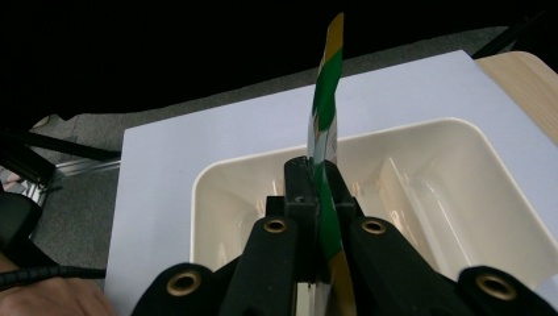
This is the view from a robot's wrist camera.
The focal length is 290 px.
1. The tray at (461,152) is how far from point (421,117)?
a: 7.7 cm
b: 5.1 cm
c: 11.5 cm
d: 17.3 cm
c
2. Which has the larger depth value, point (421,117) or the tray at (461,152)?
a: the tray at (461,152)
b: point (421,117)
b
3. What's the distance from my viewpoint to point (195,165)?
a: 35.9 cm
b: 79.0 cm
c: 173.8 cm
a
